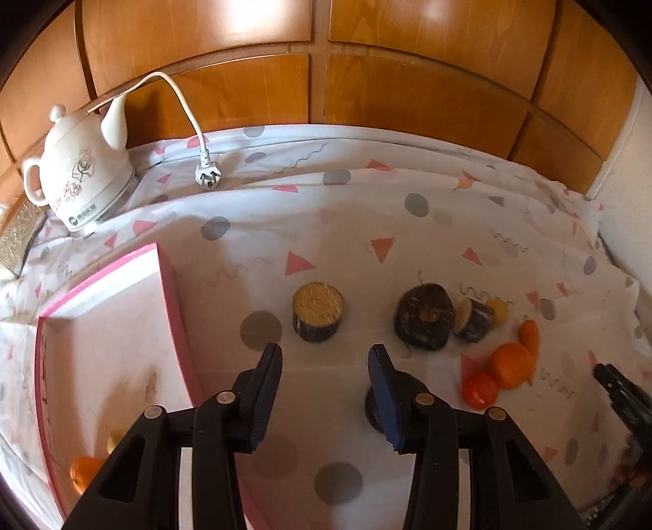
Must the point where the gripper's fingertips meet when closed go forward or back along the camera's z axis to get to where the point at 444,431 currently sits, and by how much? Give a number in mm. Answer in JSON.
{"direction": "back", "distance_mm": 77}

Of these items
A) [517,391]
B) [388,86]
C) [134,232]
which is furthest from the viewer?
[388,86]

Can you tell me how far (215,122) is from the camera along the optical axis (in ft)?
0.98

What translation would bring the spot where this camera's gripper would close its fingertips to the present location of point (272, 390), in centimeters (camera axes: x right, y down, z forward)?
(-1.8, 0.3, -4.8)

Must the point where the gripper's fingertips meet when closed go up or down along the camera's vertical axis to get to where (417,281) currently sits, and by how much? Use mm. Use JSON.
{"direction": "up", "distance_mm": 37}

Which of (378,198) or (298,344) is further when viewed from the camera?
(378,198)

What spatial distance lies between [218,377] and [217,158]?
0.976 ft

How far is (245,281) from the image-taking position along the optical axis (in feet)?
0.64

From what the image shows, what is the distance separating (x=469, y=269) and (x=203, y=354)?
252mm

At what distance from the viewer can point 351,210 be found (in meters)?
0.25

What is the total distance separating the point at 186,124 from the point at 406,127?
34.9 centimetres

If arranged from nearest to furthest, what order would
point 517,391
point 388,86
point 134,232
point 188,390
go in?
point 188,390 → point 517,391 → point 134,232 → point 388,86

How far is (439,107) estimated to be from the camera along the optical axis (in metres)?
0.29

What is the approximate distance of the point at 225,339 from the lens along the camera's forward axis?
0.17 meters

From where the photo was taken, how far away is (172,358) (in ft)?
0.51

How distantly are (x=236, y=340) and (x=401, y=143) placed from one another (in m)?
0.35

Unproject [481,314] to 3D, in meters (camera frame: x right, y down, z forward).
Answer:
(0.121, 0.024, 0.165)

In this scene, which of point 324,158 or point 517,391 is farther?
point 324,158

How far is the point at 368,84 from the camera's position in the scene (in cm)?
27.0

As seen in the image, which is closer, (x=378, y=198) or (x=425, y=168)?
(x=378, y=198)

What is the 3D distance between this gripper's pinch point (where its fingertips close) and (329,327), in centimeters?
3.0

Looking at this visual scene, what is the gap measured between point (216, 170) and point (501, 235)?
1.200 feet

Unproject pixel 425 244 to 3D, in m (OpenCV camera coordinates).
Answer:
(0.103, -0.040, 0.237)

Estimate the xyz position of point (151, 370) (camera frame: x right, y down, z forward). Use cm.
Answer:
(-13.0, 6.5, 14.8)

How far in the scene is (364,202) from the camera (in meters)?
0.26

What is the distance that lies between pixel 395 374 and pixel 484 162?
0.44 m

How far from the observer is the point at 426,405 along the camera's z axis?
6.6 cm
